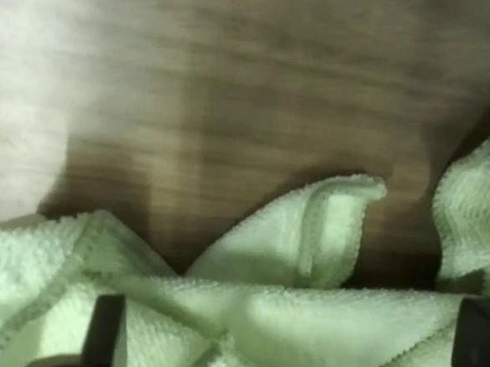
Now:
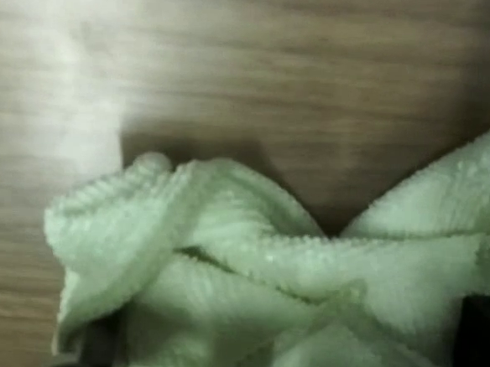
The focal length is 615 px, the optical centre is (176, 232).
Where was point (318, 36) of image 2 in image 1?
[160, 142]
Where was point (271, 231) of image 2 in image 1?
[128, 276]
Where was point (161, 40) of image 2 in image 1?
[50, 139]
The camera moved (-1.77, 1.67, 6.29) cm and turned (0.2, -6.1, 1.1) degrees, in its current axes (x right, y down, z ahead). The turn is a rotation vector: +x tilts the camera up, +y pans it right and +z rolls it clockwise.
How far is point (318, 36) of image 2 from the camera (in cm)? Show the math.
In image 1: (160, 142)
Lens distortion: small
Corrected for the turn = (160, 142) rotated by (-0.2, 6.1, -1.1) degrees = (224, 144)
Disparity in y = 144 - 36 = 108 px
Pixels from centre = 144 - 232 = -88 px
Depth = (focal length * move down - pixels from centre * move ahead) / disparity = (615 * 1.67 - (-88) * 6.29) / 108 = (1027.05 - (-553.52)) / 108 = 1580.57 / 108 = 14.6 cm
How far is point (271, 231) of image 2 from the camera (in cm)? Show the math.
In image 1: (128, 276)
Lens distortion: small
Corrected for the turn = (128, 276) rotated by (-0.2, 6.1, -1.1) degrees = (194, 278)
Disparity in x = 194 - 271 = -77 px
Pixels from centre = 194 - 176 = 18 px
Depth = (focal length * move right - pixels from centre * move ahead) / disparity = (615 * (-1.77) - 18 * 6.29) / (-77) = (-1088.55 - 113.22) / (-77) = -1201.77 / (-77) = 15.6 cm
